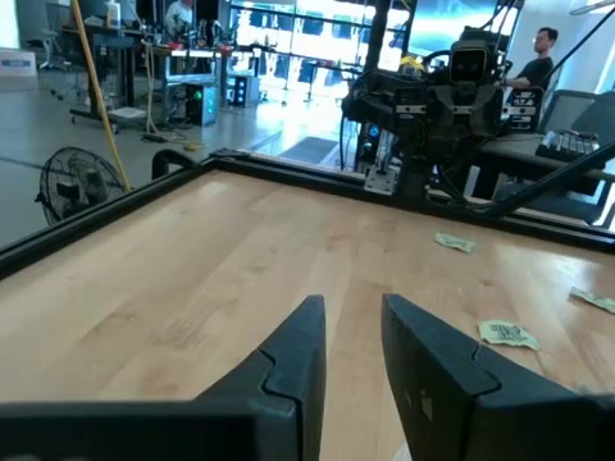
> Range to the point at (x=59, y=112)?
about 4.57 m
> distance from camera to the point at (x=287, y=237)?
about 0.56 m
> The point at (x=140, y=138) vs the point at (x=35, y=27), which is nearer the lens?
the point at (x=140, y=138)
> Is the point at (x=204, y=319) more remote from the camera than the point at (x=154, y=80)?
no
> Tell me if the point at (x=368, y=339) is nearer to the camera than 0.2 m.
no
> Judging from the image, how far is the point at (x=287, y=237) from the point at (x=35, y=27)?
about 6.19 m
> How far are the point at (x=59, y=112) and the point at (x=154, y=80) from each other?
about 1.27 m
